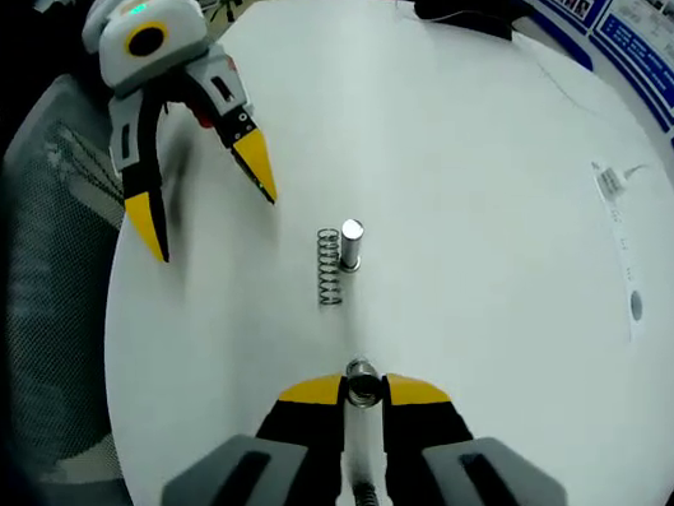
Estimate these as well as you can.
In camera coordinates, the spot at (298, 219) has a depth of 21 centimeters.
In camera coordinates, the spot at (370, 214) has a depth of 21 centimeters.
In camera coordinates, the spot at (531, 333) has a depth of 17 centimeters.
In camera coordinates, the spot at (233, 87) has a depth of 15 centimeters.
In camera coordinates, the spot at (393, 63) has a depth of 28 centimeters.
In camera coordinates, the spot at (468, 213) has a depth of 21 centimeters.
